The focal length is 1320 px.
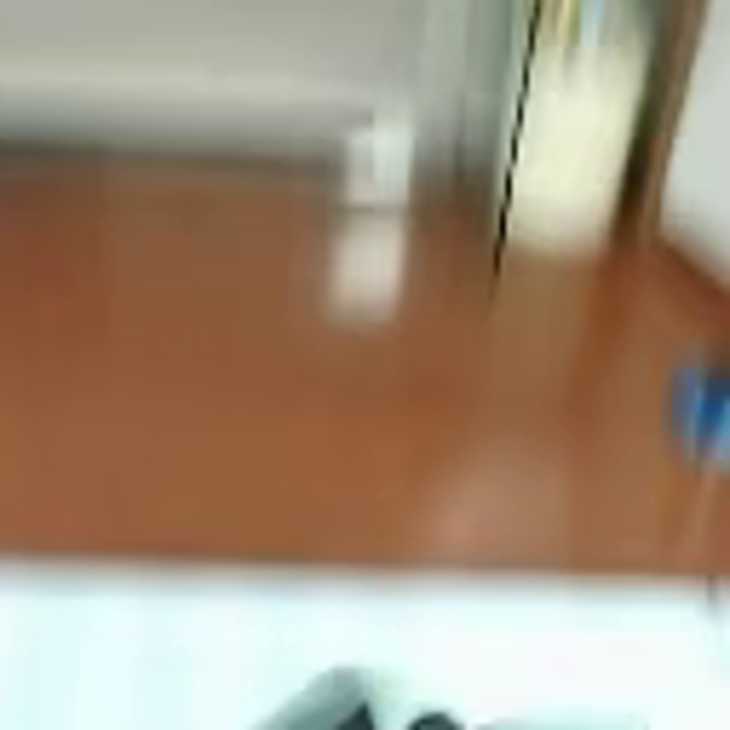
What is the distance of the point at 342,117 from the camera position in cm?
137.5

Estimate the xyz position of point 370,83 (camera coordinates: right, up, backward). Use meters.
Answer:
(0.006, 0.280, -1.350)

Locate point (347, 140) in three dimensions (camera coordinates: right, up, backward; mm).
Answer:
(-17, 227, -1369)

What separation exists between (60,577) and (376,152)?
0.635m

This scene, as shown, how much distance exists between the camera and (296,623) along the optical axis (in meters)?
0.878

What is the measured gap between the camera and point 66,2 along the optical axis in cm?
130.8

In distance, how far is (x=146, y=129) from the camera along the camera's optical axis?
4.499 feet

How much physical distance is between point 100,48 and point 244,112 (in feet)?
0.495

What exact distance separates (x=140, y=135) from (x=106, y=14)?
0.395ft

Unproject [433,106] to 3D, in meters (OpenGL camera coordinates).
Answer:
(0.071, 0.263, -1.374)

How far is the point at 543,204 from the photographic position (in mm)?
1263

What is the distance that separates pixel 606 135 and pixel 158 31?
0.450 meters

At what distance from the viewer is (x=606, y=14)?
115.0cm

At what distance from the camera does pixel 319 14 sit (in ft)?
4.348

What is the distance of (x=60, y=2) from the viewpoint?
1.307 m

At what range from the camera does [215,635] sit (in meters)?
0.865
